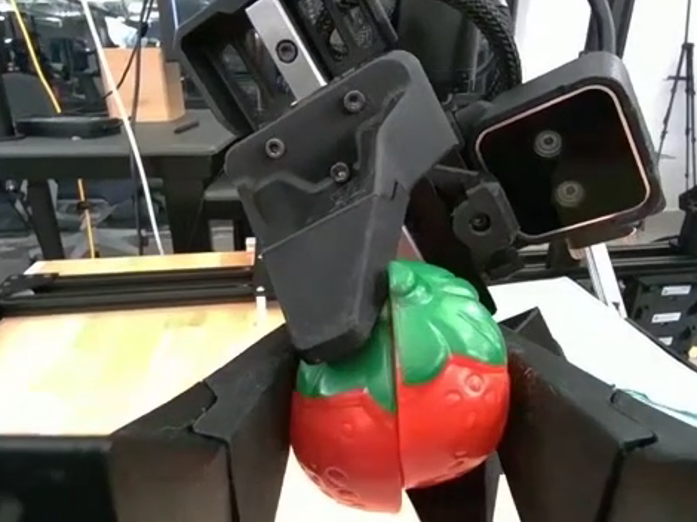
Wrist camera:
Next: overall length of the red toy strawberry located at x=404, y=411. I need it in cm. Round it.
4 cm.

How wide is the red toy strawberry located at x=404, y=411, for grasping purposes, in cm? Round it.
Around 3 cm, I'd say.

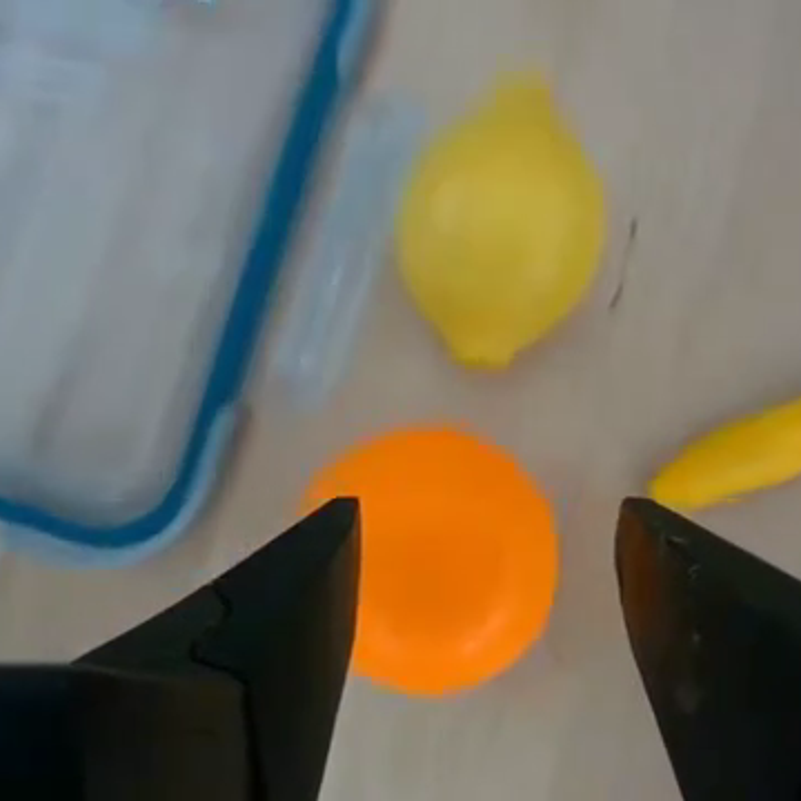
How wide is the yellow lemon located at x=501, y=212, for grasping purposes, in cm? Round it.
Around 4 cm, I'd say.

